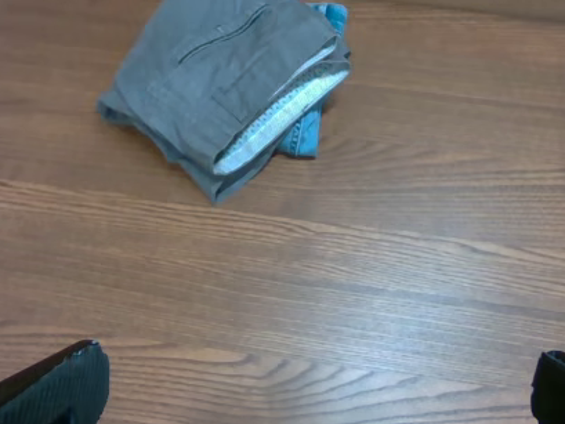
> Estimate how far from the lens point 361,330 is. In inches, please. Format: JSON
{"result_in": 19.4}
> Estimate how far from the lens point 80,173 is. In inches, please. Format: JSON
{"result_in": 23.2}
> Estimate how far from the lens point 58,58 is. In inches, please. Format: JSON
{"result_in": 26.1}
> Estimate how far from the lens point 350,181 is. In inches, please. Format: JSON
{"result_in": 22.2}
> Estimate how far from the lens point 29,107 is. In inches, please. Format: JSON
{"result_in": 24.9}
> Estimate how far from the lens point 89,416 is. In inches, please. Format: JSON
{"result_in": 3.7}
